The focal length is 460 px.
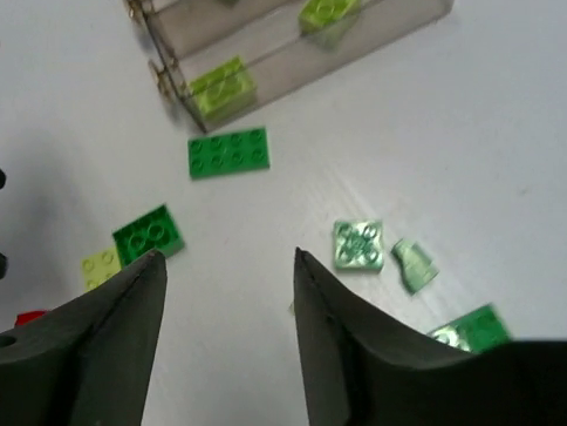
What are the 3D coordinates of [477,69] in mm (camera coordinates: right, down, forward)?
(146, -108, 356)

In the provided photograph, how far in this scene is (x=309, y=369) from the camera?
0.11 meters

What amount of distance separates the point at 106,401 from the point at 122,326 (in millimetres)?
16

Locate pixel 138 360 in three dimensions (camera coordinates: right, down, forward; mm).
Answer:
(-36, 37, 112)

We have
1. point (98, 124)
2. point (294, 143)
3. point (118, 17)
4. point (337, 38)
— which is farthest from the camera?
point (118, 17)

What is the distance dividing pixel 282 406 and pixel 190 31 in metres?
0.29

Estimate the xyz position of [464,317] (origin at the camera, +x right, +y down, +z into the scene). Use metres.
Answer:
(0.115, 0.067, 0.302)

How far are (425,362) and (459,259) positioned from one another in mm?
272

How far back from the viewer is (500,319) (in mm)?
299

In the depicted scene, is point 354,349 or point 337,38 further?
point 337,38

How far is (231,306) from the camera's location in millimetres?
332

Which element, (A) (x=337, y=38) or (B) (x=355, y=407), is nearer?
(B) (x=355, y=407)

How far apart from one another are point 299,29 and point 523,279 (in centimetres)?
25.5

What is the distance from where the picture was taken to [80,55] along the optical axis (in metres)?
0.41

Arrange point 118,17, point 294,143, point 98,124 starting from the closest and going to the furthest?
point 294,143 < point 98,124 < point 118,17

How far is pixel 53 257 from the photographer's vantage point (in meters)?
0.36

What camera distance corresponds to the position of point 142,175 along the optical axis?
14.62 inches

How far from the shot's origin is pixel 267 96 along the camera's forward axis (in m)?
0.36

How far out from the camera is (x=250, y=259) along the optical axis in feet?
1.12

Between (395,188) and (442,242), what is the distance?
50 mm

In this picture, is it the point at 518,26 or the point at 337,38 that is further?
the point at 518,26

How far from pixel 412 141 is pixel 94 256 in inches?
10.00

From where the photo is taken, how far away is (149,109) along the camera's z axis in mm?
387
